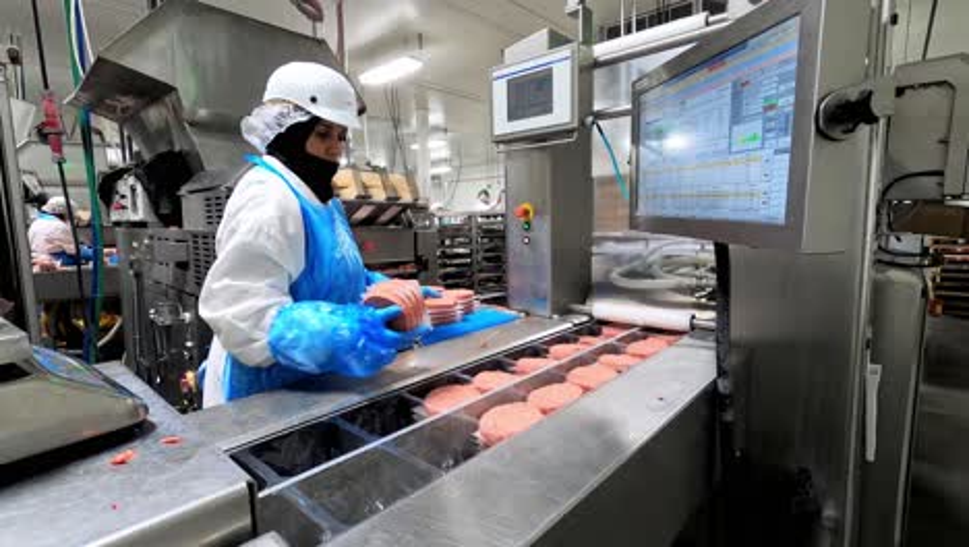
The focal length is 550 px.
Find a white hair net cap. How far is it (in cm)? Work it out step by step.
Pixel: (272, 123)
Opposite edges: (243, 135), (303, 108)
Span in pixels = √((303 - 243)² + (135 - 108)²) = 66 px
Actual span ≈ 18.0 cm
Depth = focal length · actual span / span in pixels = 550 · 18.0 / 66 = 150.0 cm
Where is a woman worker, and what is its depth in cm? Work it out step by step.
Pixel: (290, 253)
Opposite edges: (278, 386), (303, 63)
Span in pixels = √((303 - 278)² + (386 - 63)²) = 324 px
Actual span ≈ 80.6 cm
Depth = focal length · actual span / span in pixels = 550 · 80.6 / 324 = 136.8 cm
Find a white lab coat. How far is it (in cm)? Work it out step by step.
Pixel: (251, 270)
Opposite edges: (214, 405), (280, 162)
Span in pixels = √((280 - 214)² + (405 - 162)²) = 252 px
Actual span ≈ 59.6 cm
Depth = focal length · actual span / span in pixels = 550 · 59.6 / 252 = 130.1 cm
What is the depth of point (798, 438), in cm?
129.0
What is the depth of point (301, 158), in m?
1.543
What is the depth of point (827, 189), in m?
0.894
